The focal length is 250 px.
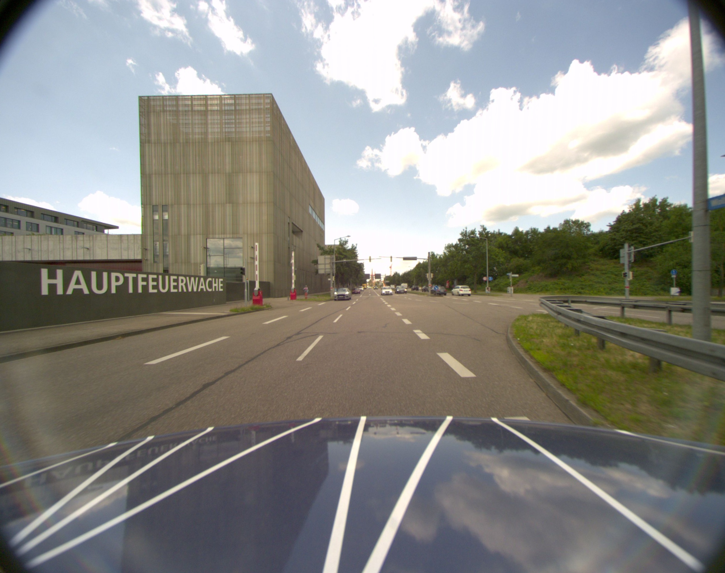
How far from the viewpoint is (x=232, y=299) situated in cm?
2454

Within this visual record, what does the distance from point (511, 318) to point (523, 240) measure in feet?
180

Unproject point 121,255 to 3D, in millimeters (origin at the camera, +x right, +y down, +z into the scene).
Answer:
(-32777, -4624, 34371)

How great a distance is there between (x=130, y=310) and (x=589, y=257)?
2281 inches

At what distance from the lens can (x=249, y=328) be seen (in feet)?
35.6

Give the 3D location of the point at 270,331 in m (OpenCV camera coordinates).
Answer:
(-3.65, 1.66, 9.91)

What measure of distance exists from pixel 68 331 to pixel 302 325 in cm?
879

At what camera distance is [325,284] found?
235ft

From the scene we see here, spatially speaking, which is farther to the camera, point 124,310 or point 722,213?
point 124,310

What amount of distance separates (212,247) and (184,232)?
3.63 metres

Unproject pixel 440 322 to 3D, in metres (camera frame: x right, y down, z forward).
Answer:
(3.41, 1.48, 11.28)

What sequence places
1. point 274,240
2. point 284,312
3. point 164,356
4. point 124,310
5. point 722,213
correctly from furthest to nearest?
1. point 274,240
2. point 284,312
3. point 124,310
4. point 164,356
5. point 722,213

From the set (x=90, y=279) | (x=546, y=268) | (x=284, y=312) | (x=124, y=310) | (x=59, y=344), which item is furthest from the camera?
(x=546, y=268)

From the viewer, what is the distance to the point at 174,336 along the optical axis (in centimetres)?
947

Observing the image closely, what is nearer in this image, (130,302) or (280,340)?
(280,340)

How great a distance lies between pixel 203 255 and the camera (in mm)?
33940

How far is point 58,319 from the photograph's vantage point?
10.3 meters

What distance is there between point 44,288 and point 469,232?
172 ft

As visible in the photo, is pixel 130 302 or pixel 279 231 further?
pixel 279 231

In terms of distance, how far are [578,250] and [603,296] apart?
1061 centimetres

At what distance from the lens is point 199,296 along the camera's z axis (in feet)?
61.7

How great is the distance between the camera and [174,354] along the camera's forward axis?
6797 millimetres

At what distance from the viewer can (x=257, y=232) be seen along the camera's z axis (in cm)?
3375
